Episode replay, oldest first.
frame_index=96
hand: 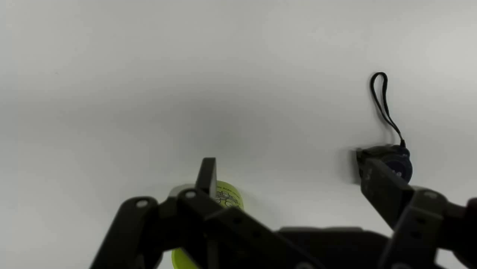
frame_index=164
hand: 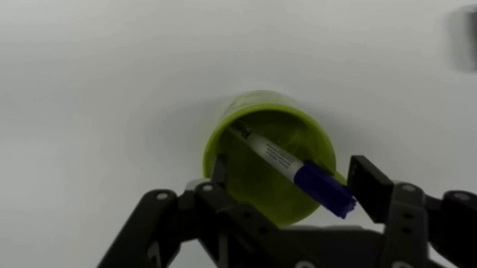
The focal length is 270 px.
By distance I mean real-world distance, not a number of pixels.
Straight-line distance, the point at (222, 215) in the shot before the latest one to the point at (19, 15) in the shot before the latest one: 34cm.
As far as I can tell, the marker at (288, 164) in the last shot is 19cm from the camera.
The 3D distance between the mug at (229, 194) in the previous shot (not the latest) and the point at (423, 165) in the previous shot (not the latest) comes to 28cm.
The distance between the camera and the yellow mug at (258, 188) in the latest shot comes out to 24cm.
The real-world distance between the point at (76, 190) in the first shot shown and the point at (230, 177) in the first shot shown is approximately 20cm.
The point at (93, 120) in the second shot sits 27cm from the camera.
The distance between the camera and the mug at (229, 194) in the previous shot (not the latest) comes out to 35cm.
